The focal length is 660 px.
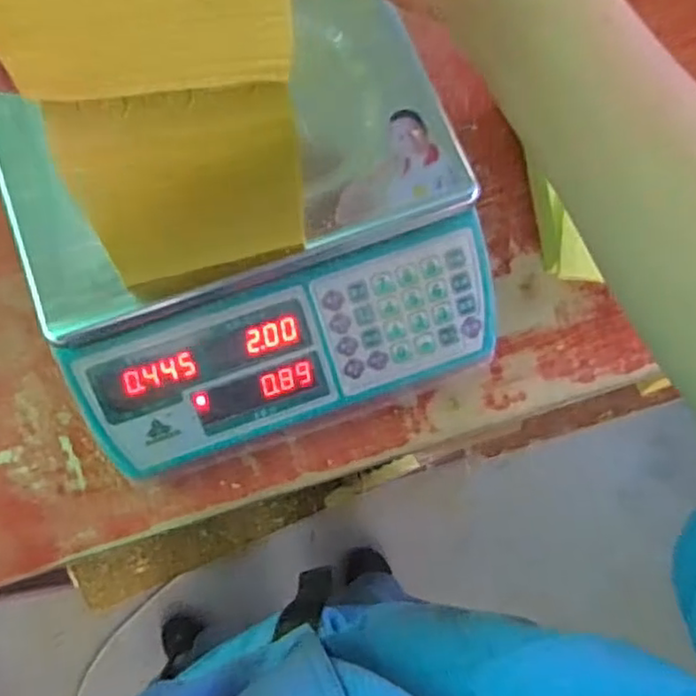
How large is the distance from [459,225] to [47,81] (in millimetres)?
270

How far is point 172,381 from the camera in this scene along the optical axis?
45.0 centimetres

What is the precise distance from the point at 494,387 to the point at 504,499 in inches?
34.01

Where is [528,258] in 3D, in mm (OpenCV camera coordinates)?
(145, -71, 543)

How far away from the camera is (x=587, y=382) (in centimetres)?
51.8

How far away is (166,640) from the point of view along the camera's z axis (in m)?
1.214

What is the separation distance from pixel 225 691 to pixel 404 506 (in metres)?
1.052

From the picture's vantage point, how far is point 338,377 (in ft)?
1.541

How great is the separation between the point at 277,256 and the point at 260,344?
6.1 cm

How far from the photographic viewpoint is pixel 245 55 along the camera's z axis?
0.289 meters

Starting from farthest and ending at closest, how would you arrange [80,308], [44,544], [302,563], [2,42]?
[302,563]
[44,544]
[80,308]
[2,42]

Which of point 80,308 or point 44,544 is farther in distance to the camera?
point 44,544

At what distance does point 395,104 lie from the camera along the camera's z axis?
460 millimetres

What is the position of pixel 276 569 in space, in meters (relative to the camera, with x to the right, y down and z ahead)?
(-0.142, 0.442, 1.276)

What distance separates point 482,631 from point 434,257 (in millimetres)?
261

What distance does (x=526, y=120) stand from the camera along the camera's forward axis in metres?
0.296

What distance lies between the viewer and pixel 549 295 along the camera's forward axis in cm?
53.8

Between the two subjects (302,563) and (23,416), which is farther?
(302,563)

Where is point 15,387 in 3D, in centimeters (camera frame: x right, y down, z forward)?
(-25.9, 3.2, 50.8)

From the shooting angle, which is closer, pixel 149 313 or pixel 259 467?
pixel 149 313

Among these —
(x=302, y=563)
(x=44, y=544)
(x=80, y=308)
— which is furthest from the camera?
(x=302, y=563)

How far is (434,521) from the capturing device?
4.372 ft

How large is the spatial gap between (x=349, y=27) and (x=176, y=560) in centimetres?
79.0
